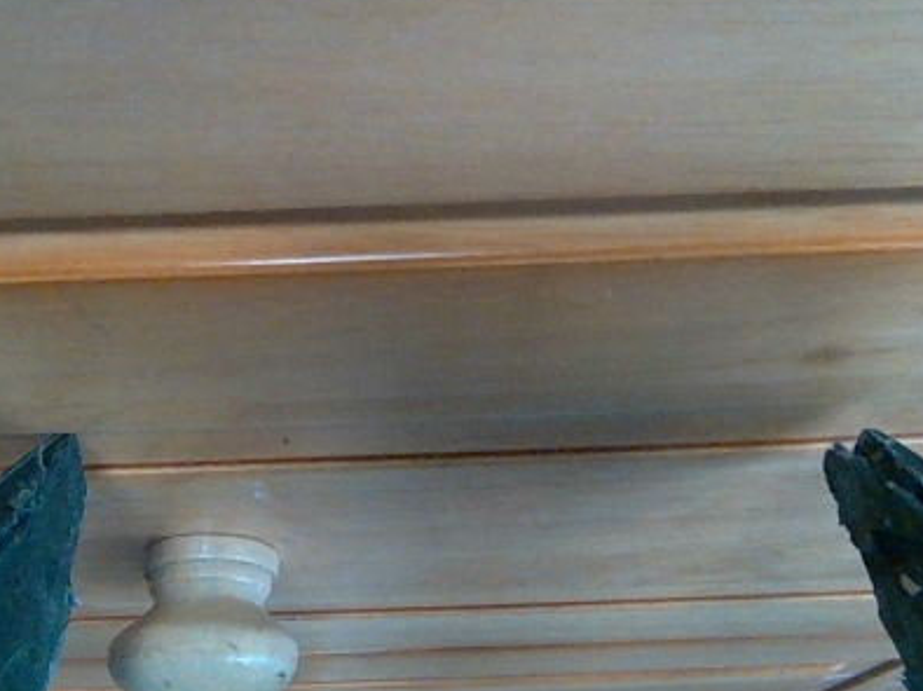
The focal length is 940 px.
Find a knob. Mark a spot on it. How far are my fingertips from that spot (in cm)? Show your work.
Where the fingertips would meet: pixel (442, 448), depth ≈ 10.0 cm
Knob: pixel (207, 626), depth ≈ 11.4 cm
Forward = object depth − fingertip depth = 11.4 − 10.0 = 1.4 cm
Right of the fingertips ≈ -2.8 cm
Down from the fingertips ≈ 2.5 cm
Distance = √(forward² + right² + down²) = √(1.4² + (-2.8)² + 2.5²) = 4.0 cm
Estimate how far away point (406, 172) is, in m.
0.067
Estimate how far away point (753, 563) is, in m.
0.141
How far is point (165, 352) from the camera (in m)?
0.083
